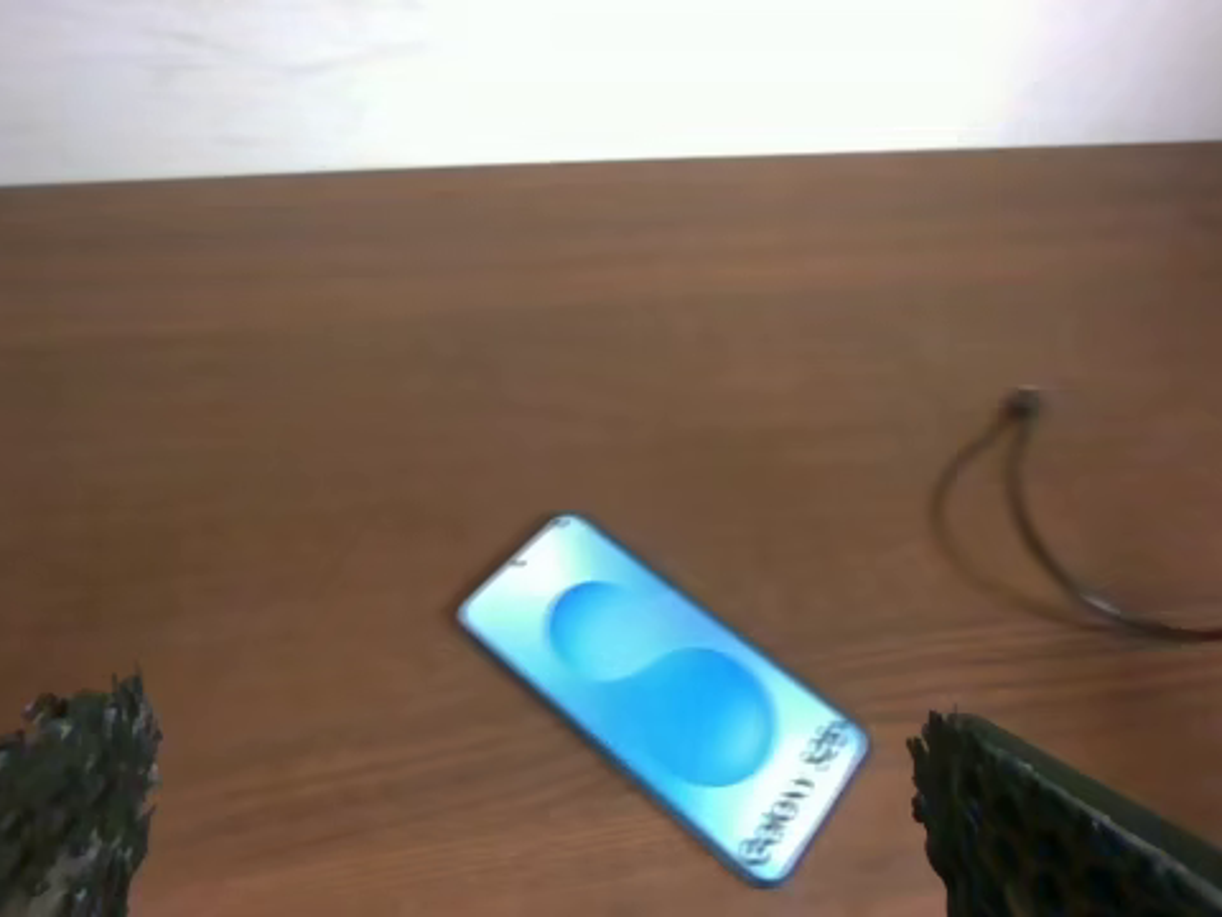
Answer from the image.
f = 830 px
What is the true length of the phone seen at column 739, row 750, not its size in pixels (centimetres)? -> About 15.8 cm
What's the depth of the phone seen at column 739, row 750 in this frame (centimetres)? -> About 31.3 cm
